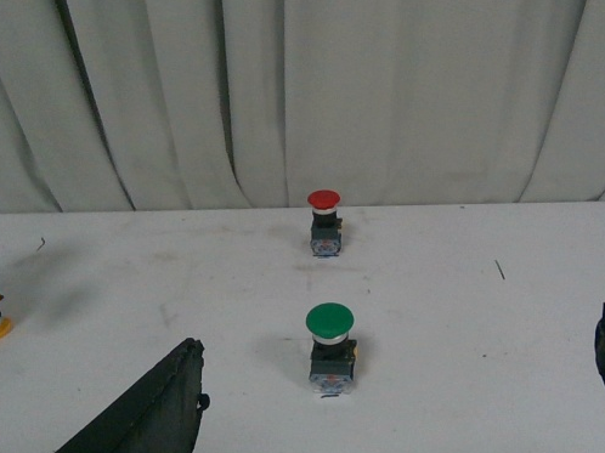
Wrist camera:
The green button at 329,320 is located 28.8 cm from the end effector's fingertips.
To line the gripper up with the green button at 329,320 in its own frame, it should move 1.8 cm to the left and 18.3 cm down.
